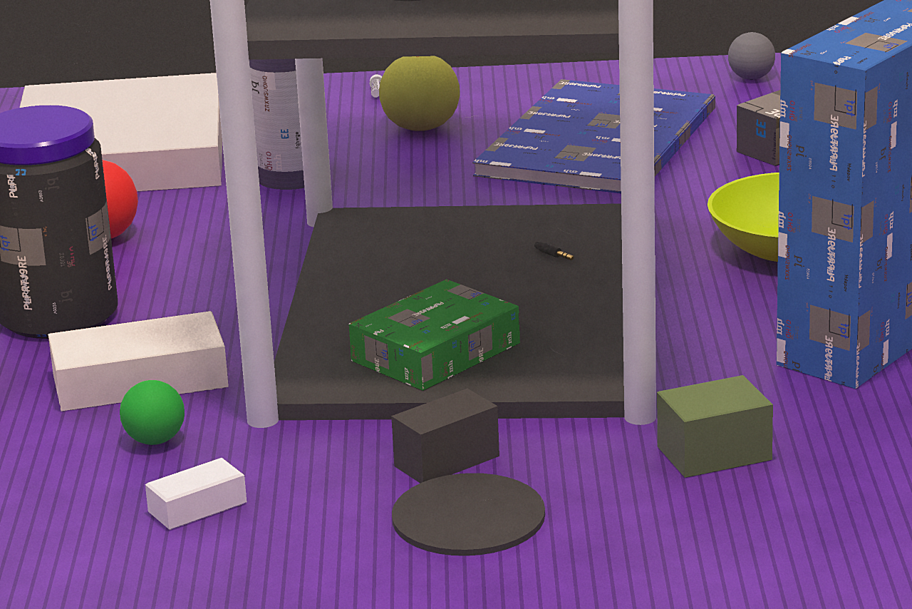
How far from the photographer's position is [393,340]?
1525 millimetres

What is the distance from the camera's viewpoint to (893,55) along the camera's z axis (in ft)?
4.78

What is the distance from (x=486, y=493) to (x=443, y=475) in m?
0.04

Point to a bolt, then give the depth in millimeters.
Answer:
(375, 85), 2046 millimeters

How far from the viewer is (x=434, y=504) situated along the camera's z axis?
1.41 metres

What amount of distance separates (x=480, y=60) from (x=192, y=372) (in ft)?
8.54

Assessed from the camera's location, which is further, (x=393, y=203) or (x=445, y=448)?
(x=393, y=203)

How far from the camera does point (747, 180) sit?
69.23 inches

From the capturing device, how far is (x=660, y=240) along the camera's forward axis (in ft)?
5.73

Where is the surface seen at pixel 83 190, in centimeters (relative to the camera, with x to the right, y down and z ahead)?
(-24.7, -7.6, 160.6)

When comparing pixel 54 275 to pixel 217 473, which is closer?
pixel 217 473

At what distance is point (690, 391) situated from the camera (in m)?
1.45

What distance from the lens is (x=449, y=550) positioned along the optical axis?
53.49 inches

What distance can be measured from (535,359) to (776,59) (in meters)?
0.63

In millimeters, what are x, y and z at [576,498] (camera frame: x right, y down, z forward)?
(70, 113, 1413)

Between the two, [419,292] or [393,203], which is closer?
[419,292]

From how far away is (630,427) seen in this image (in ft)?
4.89

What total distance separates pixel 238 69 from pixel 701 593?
1.329 ft
